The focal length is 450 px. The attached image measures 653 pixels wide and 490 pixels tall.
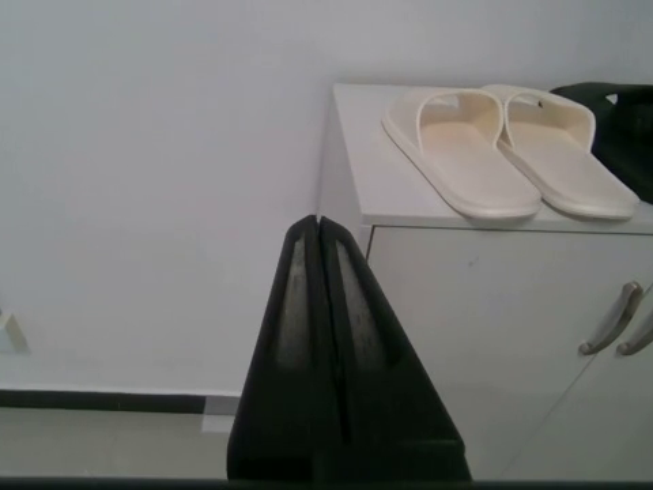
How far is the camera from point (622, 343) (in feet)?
1.304

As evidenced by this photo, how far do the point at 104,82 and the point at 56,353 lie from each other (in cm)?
49.0

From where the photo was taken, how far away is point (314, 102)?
0.495 meters

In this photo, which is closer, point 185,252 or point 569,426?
point 569,426

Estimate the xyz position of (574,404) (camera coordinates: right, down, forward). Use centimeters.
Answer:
(24.0, 15.6, 45.5)

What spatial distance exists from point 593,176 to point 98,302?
2.076 ft

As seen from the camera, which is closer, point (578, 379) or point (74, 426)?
point (578, 379)

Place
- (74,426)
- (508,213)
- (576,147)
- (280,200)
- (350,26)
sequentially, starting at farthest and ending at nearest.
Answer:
(74,426)
(280,200)
(350,26)
(576,147)
(508,213)

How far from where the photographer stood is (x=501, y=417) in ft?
1.497

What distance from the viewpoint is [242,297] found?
0.662m

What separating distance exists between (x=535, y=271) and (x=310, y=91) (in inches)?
11.58

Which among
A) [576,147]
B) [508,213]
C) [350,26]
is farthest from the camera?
[350,26]

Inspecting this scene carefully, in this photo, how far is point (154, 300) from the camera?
64.9 cm

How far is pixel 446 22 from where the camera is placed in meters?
0.466

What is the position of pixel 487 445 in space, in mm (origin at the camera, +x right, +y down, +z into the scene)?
(172, 217, 496)

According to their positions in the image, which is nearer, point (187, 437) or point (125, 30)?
point (125, 30)

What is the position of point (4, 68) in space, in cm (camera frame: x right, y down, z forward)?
(-33.7, -18.5, 43.3)

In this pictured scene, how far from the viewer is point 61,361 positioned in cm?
72.0

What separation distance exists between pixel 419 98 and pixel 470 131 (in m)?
0.048

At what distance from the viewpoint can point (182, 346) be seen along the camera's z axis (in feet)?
2.366

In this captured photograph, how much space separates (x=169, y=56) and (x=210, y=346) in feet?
1.511

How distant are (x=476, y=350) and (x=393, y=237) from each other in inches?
5.94

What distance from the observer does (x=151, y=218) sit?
0.562 m
